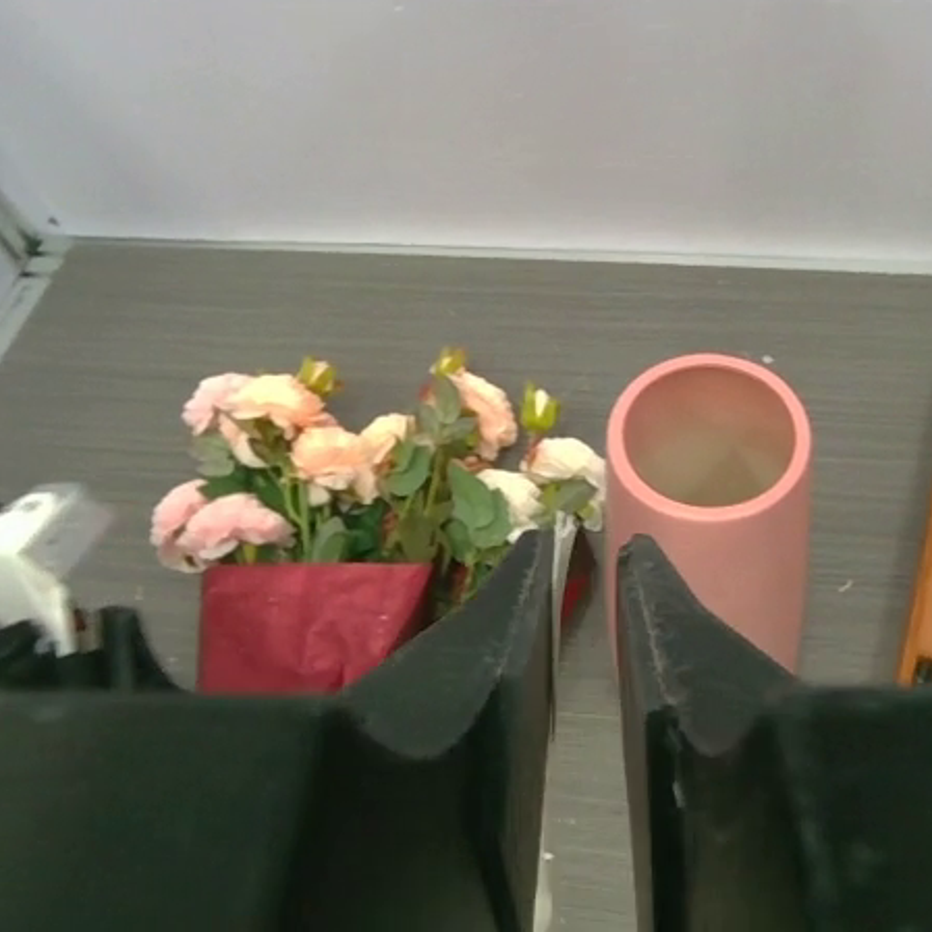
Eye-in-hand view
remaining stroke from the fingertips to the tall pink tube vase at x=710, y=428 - 20.5 cm.
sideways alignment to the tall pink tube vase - Right 5.8 cm.
